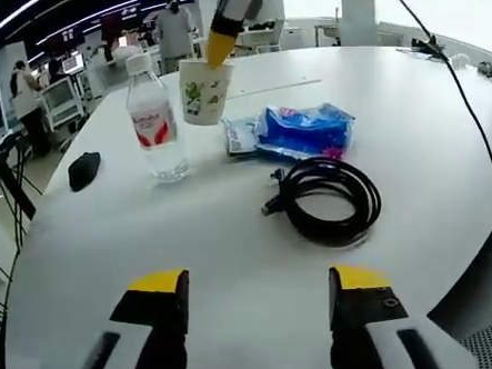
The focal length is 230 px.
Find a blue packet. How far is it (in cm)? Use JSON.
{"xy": [298, 135], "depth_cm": 32.9}
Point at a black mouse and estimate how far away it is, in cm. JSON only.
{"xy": [82, 169], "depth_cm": 33.0}
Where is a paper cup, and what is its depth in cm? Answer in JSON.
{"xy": [203, 85], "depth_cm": 26.1}
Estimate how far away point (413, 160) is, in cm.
29.8
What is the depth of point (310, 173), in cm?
27.6
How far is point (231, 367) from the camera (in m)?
0.12
